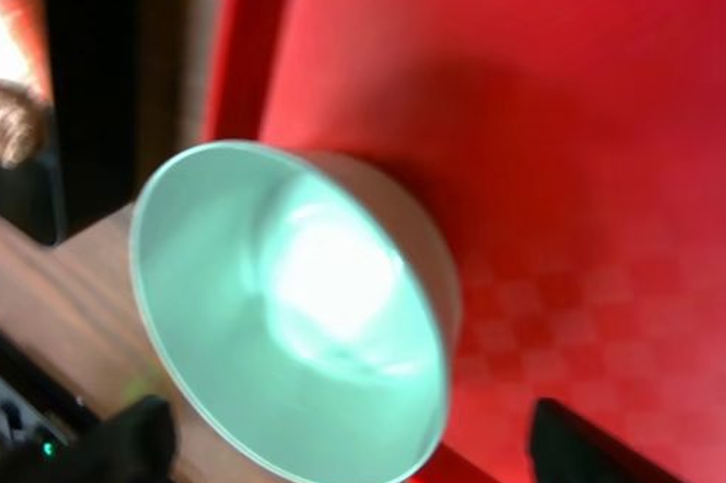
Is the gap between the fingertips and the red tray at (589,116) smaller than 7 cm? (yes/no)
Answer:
no
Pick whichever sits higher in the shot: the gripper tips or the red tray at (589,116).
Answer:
the red tray at (589,116)
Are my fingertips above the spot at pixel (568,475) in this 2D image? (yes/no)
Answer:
yes
